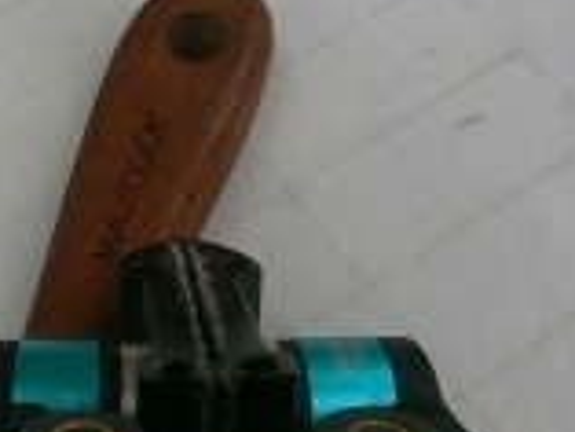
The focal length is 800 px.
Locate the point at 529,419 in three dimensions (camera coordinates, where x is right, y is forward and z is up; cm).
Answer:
(3.1, 11.4, -2.7)

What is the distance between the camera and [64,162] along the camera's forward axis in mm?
125

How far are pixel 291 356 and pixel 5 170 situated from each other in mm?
70

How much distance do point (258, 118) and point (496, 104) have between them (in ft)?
0.12

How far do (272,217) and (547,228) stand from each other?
0.131 feet

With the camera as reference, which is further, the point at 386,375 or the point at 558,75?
the point at 558,75

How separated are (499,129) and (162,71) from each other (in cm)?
5.7

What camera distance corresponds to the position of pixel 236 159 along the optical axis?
124 millimetres

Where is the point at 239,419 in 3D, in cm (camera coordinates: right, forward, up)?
(-0.4, 7.0, -1.8)

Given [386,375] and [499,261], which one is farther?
[499,261]

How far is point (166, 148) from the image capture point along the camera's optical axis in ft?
0.35

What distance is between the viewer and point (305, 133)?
0.436 ft

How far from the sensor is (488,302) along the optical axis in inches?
4.80

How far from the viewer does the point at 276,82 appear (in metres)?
0.14

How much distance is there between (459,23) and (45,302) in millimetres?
88

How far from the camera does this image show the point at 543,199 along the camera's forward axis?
13.2cm

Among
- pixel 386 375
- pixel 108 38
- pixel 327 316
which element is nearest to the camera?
pixel 386 375

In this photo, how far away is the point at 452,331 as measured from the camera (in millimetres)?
119

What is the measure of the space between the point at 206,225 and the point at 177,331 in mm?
47

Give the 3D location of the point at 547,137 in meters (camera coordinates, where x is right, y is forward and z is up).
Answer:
(0.039, 0.138, 0.012)

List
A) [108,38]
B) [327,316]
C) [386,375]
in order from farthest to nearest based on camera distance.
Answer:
[108,38], [327,316], [386,375]

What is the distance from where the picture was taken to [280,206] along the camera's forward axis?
0.13 meters
